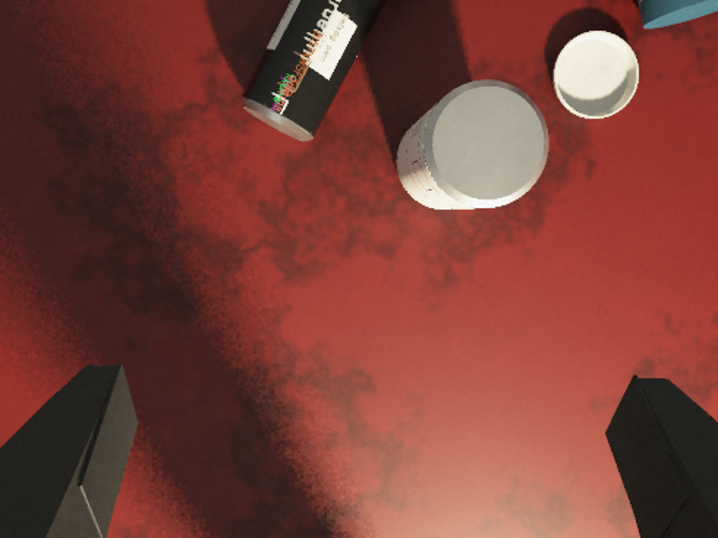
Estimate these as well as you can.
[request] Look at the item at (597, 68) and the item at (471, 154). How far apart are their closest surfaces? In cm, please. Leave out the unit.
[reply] 6
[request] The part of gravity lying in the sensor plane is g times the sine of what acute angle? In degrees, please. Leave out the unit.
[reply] 6
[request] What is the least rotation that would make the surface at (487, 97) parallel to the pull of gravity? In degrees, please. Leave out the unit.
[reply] 90
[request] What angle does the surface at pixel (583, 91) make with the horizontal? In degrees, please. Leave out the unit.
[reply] 0
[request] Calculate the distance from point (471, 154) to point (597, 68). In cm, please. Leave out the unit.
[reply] 18
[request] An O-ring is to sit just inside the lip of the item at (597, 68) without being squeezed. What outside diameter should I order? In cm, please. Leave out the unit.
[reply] 6
